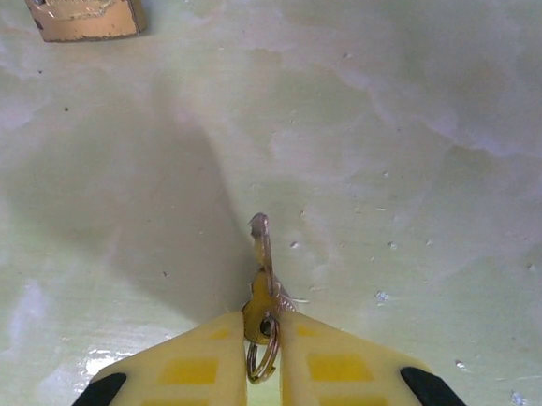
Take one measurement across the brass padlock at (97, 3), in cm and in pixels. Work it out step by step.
Physical size ≈ 3.0 cm
Opposite edges: (26, 3), (140, 3)
Apparent size = 140 - 26 = 114 px
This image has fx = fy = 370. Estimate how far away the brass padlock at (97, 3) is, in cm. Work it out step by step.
Depth = focal length * physical size / apparent size = 370 * 3.0 / 114 = 9.7 cm
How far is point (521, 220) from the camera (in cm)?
9.1
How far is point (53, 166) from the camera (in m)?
0.108
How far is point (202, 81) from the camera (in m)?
0.105
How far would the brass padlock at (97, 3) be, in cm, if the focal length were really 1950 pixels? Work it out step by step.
Depth = focal length * physical size / apparent size = 1950 * 3.0 / 114 = 51.3 cm
